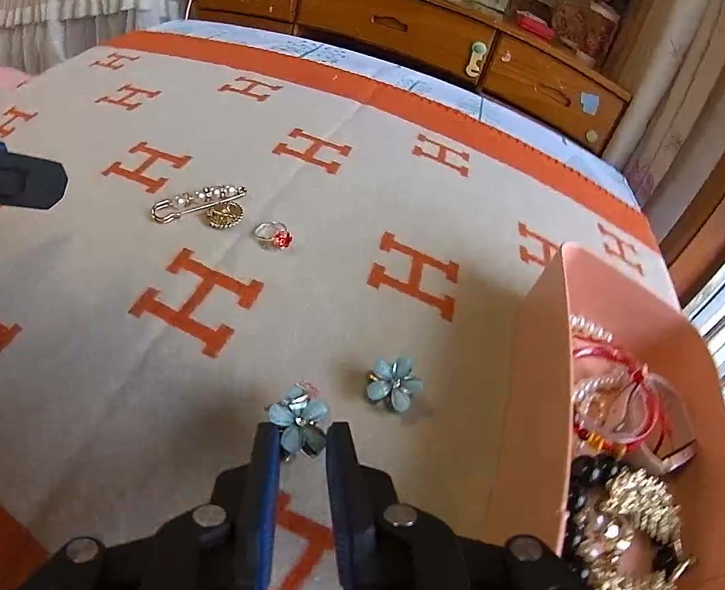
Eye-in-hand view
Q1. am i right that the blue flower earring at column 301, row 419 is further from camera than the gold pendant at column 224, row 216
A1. no

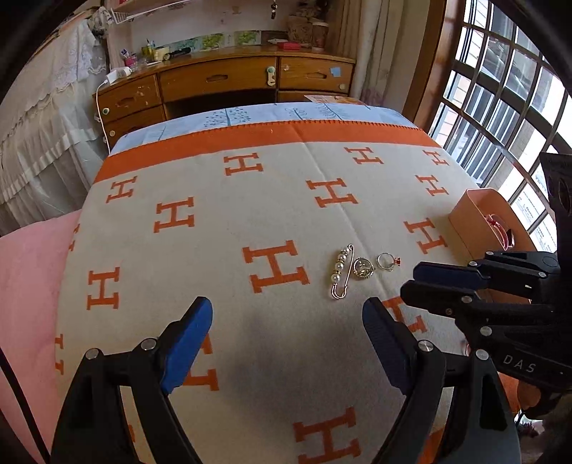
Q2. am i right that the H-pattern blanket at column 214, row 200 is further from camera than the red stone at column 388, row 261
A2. yes

